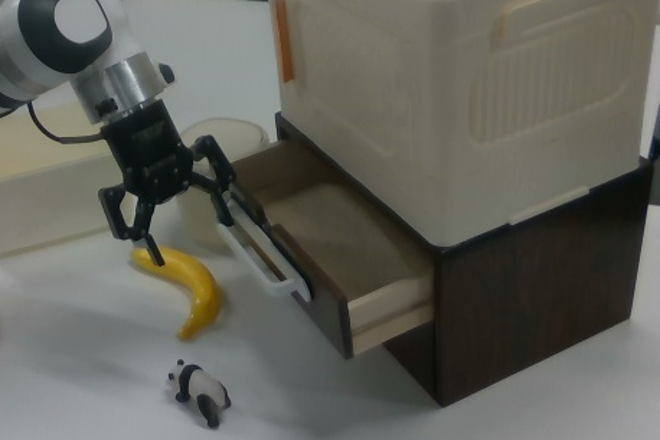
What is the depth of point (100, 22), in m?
0.857
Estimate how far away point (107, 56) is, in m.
0.892
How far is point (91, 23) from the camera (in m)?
0.843
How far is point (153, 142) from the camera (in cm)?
91.7
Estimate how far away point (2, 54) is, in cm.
81.4
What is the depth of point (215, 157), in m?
0.972
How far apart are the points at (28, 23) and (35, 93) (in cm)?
8.2
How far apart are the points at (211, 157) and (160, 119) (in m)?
0.081
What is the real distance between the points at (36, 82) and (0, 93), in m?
0.041
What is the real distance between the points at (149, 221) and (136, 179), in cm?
4.7
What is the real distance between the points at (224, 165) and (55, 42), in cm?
25.2
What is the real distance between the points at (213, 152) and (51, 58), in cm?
23.1
